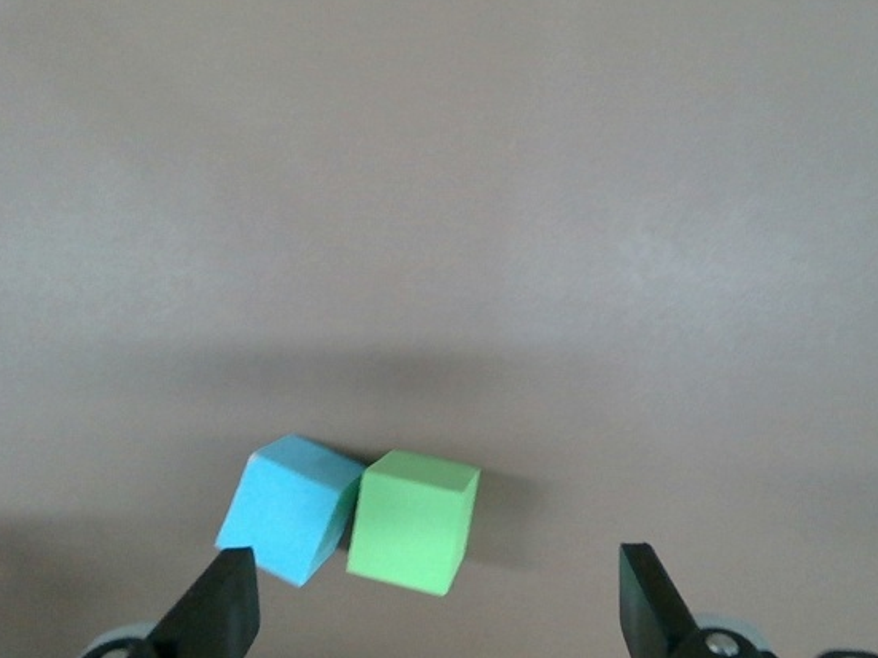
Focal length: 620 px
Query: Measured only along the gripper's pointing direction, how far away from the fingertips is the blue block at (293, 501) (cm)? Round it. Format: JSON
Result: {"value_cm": 18}
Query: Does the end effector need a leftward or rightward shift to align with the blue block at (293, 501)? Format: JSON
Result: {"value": "left"}
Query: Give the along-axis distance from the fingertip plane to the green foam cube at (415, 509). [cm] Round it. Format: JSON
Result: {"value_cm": 17}
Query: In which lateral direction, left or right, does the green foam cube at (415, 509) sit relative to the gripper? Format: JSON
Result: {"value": "left"}
